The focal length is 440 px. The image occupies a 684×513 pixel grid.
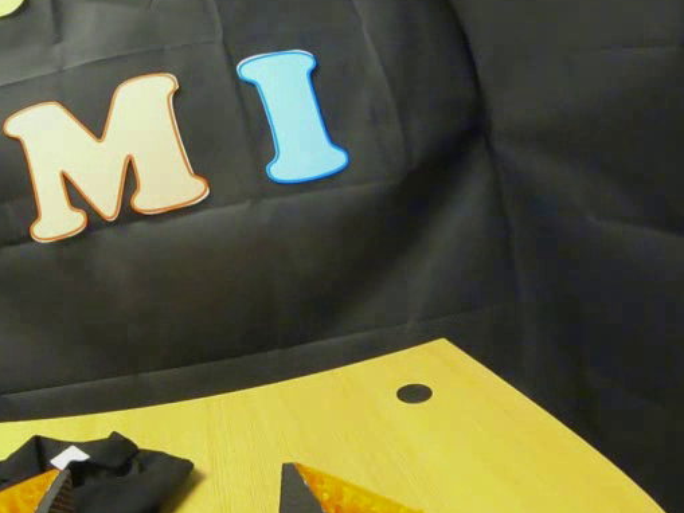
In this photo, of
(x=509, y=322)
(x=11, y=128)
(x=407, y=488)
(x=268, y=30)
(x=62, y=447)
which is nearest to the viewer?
(x=407, y=488)

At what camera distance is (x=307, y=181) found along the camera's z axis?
2.765ft

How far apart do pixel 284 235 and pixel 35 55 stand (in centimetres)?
65.3

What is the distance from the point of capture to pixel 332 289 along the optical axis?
89.6cm

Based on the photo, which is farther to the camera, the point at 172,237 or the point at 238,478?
the point at 172,237

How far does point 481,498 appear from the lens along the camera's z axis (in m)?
0.392

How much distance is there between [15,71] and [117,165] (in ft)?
1.080

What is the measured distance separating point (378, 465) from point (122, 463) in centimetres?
31.6

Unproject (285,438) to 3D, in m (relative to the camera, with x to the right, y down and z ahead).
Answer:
(-0.059, 0.263, 0.529)

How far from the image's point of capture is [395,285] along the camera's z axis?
0.947 metres

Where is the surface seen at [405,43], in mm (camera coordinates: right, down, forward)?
(189, -523, 885)

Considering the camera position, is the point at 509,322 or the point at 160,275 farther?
the point at 509,322

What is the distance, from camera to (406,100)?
2.928 ft

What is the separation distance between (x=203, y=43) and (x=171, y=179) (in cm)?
33.0

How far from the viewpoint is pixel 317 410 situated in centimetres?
59.7

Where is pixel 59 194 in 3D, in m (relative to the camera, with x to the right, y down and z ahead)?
(-0.505, -0.149, 0.695)

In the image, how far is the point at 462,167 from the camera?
3.153ft

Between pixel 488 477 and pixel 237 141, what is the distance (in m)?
0.728

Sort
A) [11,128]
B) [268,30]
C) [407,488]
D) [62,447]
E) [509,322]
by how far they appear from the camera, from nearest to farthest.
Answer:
[407,488]
[62,447]
[11,128]
[268,30]
[509,322]

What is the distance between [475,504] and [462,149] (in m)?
0.792

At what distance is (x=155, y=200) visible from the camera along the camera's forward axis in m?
0.756

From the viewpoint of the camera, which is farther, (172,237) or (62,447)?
(172,237)

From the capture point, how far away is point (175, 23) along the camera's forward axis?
0.746 m
